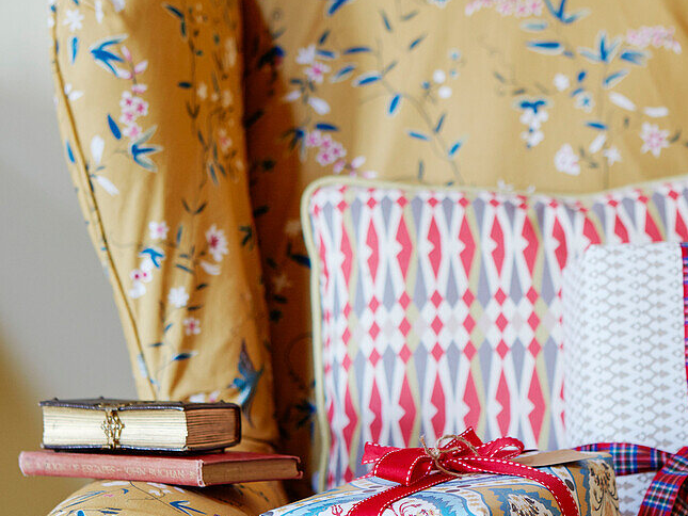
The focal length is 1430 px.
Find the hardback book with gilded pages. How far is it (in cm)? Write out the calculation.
Position in the image: (141, 424)
Edge pixels: (45, 422), (240, 426)
Size in the image = sqrt((240 - 45)**2 + (426 - 422)**2) = 195 px
Real size ~ 13.5 cm
Depth = focal length * real size / size in the image = 1430 * 13.5 / 195 = 99.0 cm
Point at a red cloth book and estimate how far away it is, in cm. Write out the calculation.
Position in the image: (162, 468)
Edge pixels: (19, 463), (299, 470)
Size in the image = sqrt((299 - 19)**2 + (470 - 463)**2) = 280 px
Real size ~ 19.0 cm
Depth = focal length * real size / size in the image = 1430 * 19.0 / 280 = 97.0 cm
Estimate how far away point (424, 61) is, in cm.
133.0
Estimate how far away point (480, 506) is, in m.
0.87
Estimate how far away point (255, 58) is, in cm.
136.5
